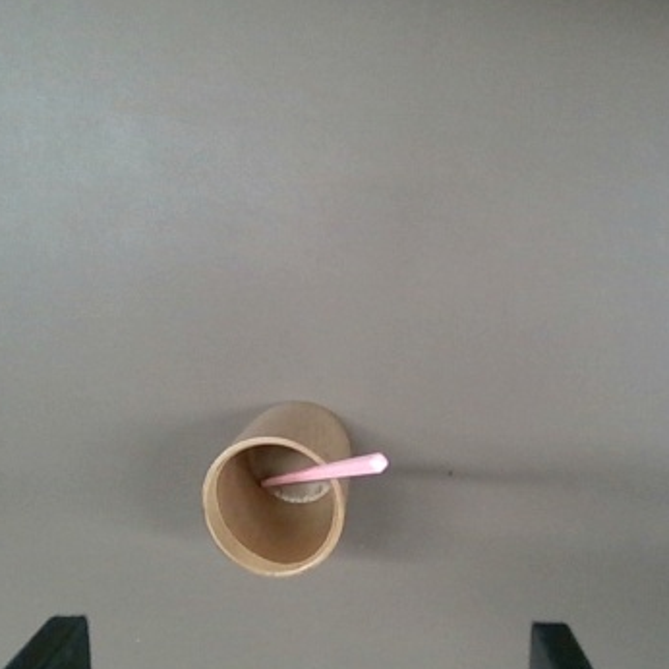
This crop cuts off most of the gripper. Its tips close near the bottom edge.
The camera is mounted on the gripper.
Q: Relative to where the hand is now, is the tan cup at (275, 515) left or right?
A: Left
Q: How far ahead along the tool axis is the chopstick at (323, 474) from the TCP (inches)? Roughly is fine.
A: 9 in
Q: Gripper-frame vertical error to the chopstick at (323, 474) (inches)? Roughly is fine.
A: Down 1 in
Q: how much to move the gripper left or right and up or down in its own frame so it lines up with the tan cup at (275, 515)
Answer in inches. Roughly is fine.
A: Left 2 in, down 3 in
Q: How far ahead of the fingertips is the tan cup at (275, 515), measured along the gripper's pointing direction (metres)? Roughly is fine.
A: 0.34 m
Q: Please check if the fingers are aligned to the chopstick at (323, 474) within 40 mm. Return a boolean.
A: True
